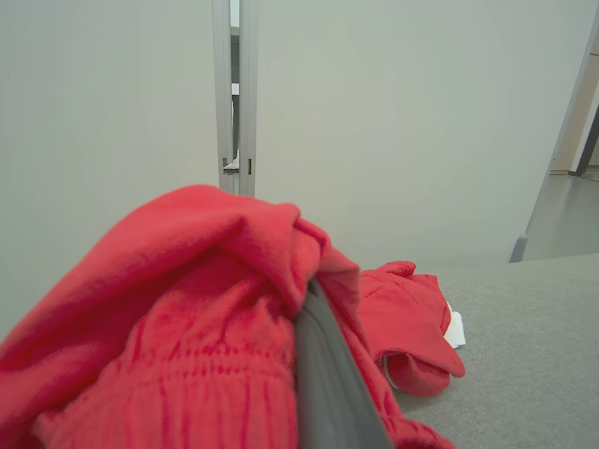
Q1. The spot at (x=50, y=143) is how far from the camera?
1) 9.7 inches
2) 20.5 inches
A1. 2

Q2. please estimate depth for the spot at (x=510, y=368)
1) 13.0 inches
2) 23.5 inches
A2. 1

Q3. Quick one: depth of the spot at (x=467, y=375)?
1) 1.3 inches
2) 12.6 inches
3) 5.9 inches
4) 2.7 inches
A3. 2

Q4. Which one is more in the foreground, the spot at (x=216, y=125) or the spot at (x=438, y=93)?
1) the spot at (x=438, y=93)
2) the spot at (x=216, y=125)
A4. 2

